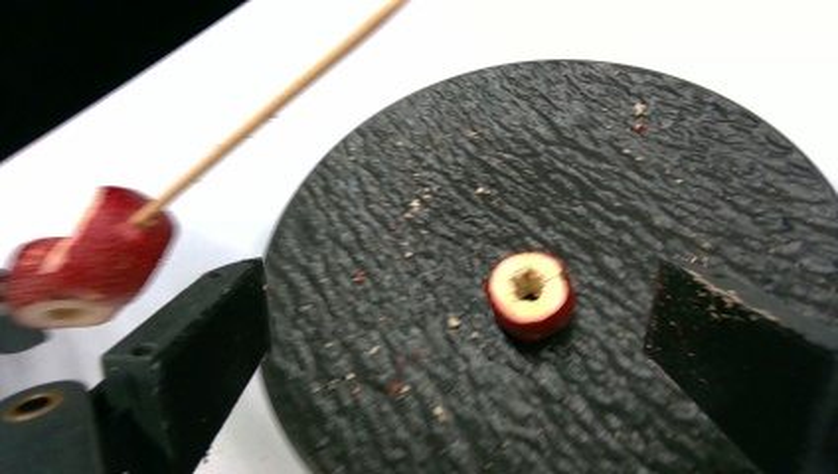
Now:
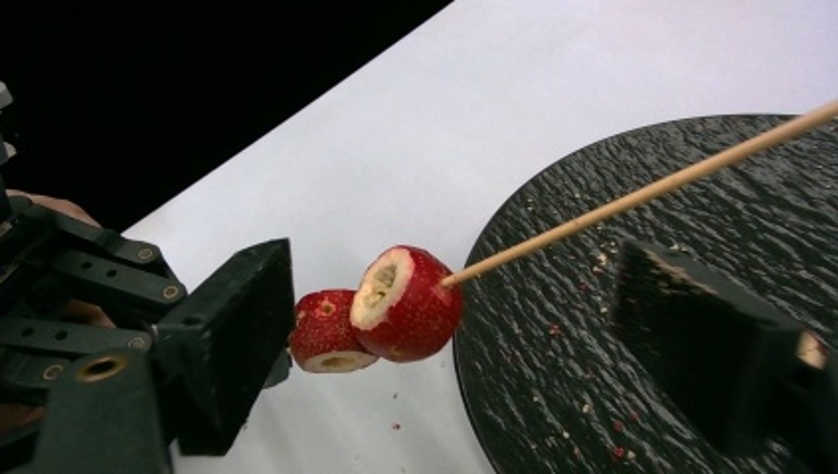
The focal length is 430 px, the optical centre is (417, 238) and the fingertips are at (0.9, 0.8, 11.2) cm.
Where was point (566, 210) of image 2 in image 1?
[387, 158]
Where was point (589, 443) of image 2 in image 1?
[370, 382]
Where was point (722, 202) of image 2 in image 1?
[526, 145]
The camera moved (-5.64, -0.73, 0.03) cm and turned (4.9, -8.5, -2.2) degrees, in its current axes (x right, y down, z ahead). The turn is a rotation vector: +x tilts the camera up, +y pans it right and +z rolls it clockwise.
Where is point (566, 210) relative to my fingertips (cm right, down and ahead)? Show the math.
Same point in image 1: (387, 158)
Lens distortion: small
With the camera's turn undone = (387, 158) rotated by (-4.9, 8.5, 2.2) degrees = (453, 196)
Parallax in x = 453 - 566 = -113 px
Pixels from centre = 453 - 417 = 36 px
Depth = (focal length * move right - pixels from centre * move ahead) / parallax = (430 * (-5.64) - 36 * 0.03) / (-113) = (-2425.2 - 1.08) / (-113) = -2426.28 / (-113) = 21.5 cm
Right of the camera = (x - centre x) * depth / focal length = (566 - 417) * 21.5 / 430 = 7.5 cm
Down from the camera = (y - centre y) * depth / focal length = (210 - 238) * 21.5 / 430 = -1.4 cm
Offset = (right, down, depth) - fingertips = (7.5, -1.4, 21.5) - (0.9, 0.8, 11.2) = (6.6, -2.2, 10.3) cm
Would the fingertips close on that exact spot? no
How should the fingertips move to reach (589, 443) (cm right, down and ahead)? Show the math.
Same point in image 1: (370, 382)
Lens distortion: small
With the camera's turn undone = (370, 382) rotated by (-4.9, 8.5, 2.2) degrees = (427, 422)
Parallax in x = 427 - 589 = -162 px
Pixels from centre = 427 - 417 = 10 px
Depth = (focal length * move right - pixels from centre * move ahead) / parallax = (430 * (-5.64) - 10 * 0.03) / (-162) = (-2425.2 - 0.3) / (-162) = -2425.5 / (-162) = 15.0 cm
Right of the camera = (x - centre x) * depth / focal length = (589 - 417) * 15.0 / 430 = 6.0 cm
Down from the camera = (y - centre y) * depth / focal length = (443 - 238) * 15.0 / 430 = 7.2 cm
Offset = (right, down, depth) - fingertips = (6.0, 7.2, 15.0) - (0.9, 0.8, 11.2) = (5.1, 6.4, 3.8) cm
Would the fingertips close on that exact spot? no
